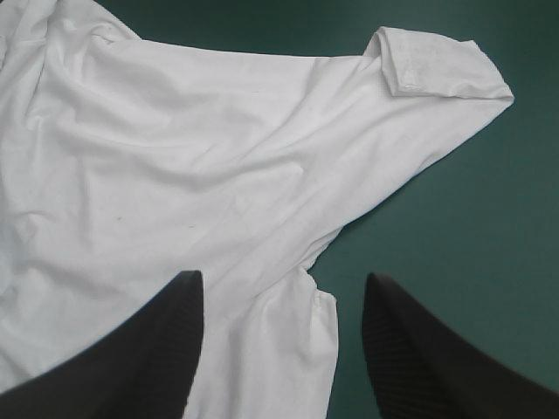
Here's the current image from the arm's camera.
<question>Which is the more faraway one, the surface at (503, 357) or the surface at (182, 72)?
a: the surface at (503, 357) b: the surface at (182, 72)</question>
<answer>b: the surface at (182, 72)</answer>
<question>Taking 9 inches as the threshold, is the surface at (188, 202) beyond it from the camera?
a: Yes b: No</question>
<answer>a: Yes</answer>
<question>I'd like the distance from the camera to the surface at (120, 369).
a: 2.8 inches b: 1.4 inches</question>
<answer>a: 2.8 inches</answer>
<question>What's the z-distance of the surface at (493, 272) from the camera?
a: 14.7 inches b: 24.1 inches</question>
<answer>a: 14.7 inches</answer>
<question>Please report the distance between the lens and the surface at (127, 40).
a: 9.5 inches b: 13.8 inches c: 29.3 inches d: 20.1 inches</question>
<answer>d: 20.1 inches</answer>
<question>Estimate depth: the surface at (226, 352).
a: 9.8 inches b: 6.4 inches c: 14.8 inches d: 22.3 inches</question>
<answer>c: 14.8 inches</answer>
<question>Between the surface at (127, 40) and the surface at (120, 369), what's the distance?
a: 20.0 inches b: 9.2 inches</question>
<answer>a: 20.0 inches</answer>
